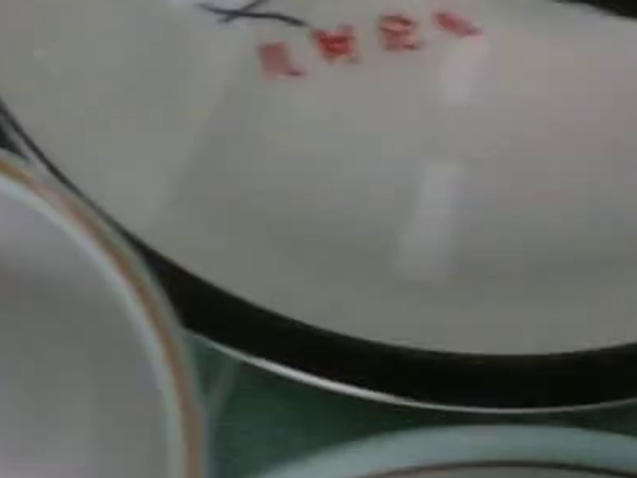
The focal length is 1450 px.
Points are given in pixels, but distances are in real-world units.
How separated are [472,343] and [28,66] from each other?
0.08 meters

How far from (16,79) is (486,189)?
0.07 metres

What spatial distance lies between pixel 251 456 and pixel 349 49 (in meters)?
0.07

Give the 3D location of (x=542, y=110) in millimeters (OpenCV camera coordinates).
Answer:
(34, -19, 237)

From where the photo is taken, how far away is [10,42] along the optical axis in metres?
0.22

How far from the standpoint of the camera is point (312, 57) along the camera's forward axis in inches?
9.22

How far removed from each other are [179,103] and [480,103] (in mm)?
47

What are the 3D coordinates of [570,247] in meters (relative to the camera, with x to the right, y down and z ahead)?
(0.037, 0.002, 0.230)

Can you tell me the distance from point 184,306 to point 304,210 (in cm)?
2.7

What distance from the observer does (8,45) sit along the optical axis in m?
0.22

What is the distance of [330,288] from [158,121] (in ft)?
0.12

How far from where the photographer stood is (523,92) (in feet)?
0.78

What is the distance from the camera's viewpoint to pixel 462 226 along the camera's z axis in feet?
0.76

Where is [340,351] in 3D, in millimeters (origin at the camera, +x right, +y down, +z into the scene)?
(3, 16, 214)

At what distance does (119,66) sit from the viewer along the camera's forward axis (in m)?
0.23

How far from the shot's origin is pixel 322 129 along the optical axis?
0.23 meters

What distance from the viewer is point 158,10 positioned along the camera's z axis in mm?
232

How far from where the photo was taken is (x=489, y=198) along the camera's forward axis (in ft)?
0.77
